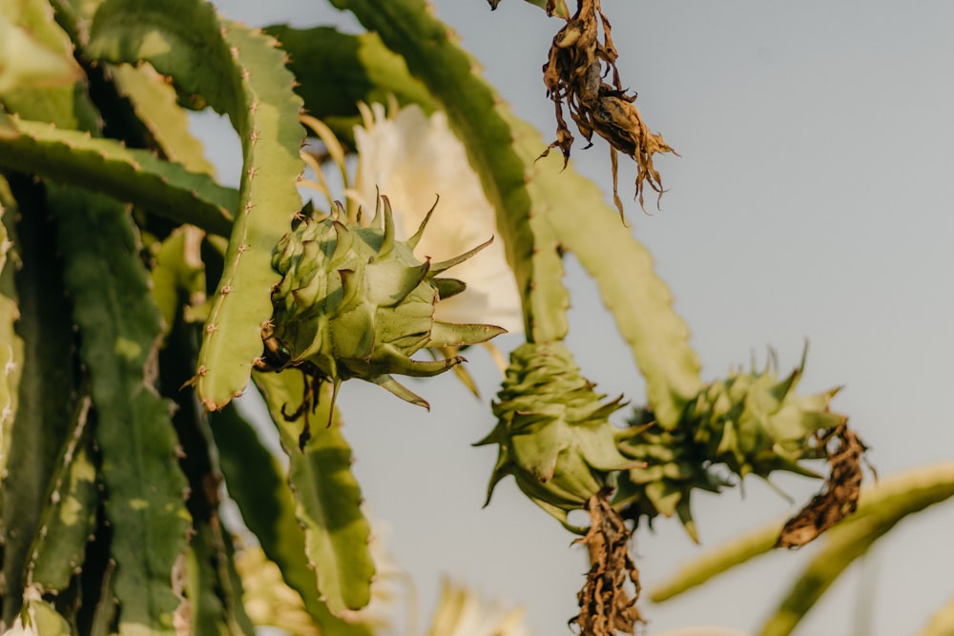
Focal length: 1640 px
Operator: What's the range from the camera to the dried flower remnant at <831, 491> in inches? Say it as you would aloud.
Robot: Thirty-one inches
